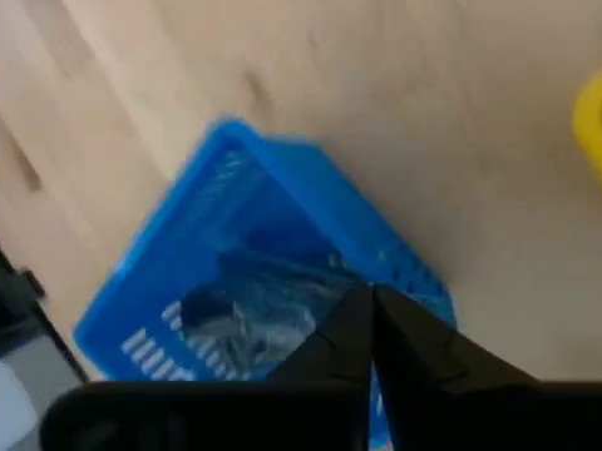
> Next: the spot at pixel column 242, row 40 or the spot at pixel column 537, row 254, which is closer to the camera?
spot at pixel column 537, row 254
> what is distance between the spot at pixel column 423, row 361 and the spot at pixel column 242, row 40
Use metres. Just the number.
0.153
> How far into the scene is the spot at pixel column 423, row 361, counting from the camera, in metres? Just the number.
0.063
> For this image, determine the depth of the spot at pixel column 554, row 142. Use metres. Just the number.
0.132
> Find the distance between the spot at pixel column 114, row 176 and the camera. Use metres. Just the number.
0.238
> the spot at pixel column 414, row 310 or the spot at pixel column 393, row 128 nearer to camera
spot at pixel column 414, row 310
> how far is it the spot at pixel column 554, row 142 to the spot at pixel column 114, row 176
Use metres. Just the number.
0.218
